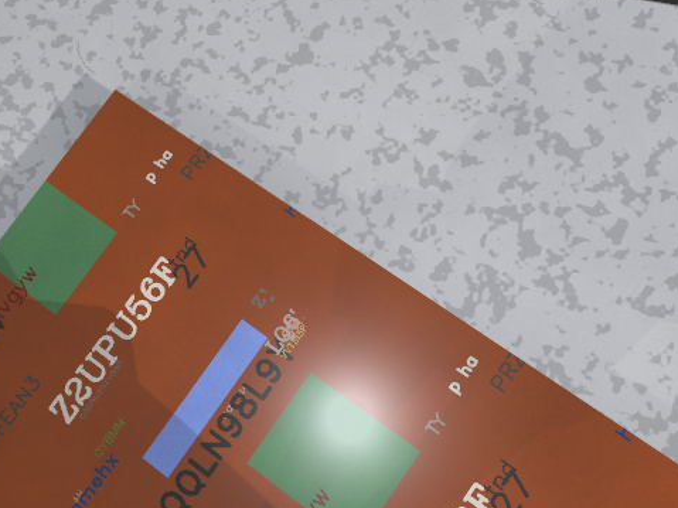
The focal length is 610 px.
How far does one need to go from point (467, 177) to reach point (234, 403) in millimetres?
95

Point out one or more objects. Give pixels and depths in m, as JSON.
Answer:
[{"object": "book", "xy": [248, 433], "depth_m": 0.162}]

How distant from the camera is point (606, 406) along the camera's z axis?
0.170 metres

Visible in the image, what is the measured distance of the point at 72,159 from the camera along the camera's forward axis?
18.2cm

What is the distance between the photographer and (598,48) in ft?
0.635

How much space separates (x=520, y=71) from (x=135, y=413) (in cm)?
15.3

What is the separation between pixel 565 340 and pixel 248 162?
0.107m

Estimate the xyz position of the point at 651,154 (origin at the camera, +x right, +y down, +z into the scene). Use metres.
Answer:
(0.091, -0.029, 0.186)

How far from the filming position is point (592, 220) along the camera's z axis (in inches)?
7.17

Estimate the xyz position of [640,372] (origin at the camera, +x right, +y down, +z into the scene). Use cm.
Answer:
(8.3, 3.3, 17.2)

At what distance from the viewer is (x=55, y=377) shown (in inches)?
6.60

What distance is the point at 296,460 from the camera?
0.526ft

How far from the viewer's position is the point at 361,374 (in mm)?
165

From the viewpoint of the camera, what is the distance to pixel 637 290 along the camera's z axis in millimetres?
177
